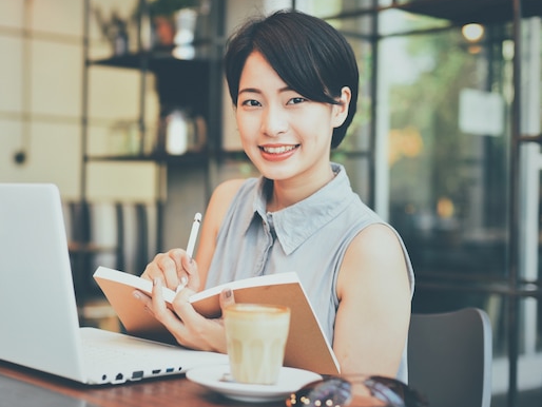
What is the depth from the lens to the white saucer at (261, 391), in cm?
100.3
